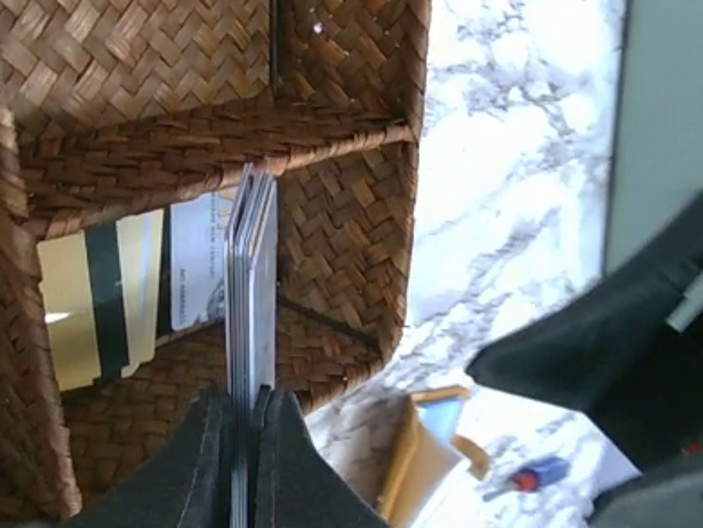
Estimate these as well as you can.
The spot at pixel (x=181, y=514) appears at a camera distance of 0.08 meters.
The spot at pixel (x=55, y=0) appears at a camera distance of 0.22 meters.
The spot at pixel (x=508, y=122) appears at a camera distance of 0.47 meters.
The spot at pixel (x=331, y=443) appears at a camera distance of 0.42 meters.
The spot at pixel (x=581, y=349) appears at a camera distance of 0.27 meters.
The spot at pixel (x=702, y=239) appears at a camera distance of 0.28 meters.
